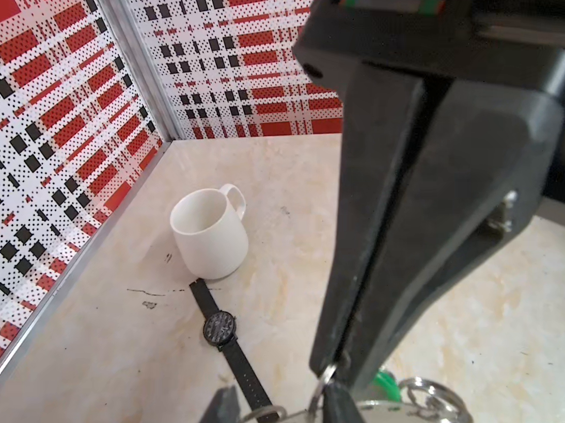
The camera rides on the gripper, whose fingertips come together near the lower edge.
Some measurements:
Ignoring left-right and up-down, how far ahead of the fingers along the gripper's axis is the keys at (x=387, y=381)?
The keys at (x=387, y=381) is 0.5 inches ahead.

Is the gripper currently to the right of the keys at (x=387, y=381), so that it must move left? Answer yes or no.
no

